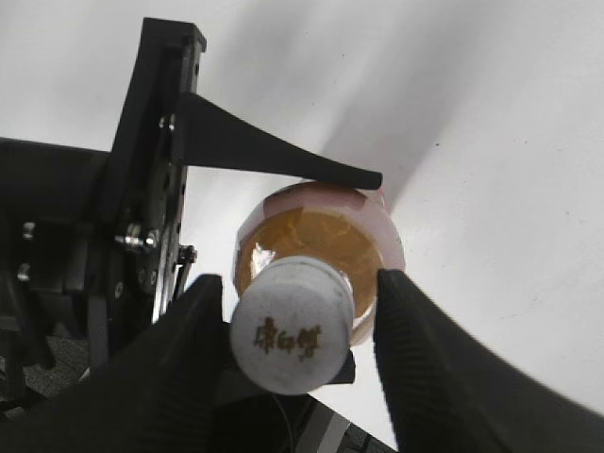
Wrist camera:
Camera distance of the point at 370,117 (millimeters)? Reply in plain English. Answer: The camera sees the point at 370,117 at a depth of 304 millimeters.
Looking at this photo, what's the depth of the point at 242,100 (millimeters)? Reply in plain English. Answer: The z-distance from the camera to the point at 242,100 is 317 millimeters.
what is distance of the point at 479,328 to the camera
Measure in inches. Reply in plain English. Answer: Along the camera's viewing axis, the point at 479,328 is 12.4 inches out.
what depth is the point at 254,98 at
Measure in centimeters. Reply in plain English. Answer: Seen from the camera, the point at 254,98 lies at a depth of 31.6 centimeters.
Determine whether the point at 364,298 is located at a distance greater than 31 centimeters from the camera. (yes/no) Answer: No
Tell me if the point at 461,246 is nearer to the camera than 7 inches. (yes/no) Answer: No
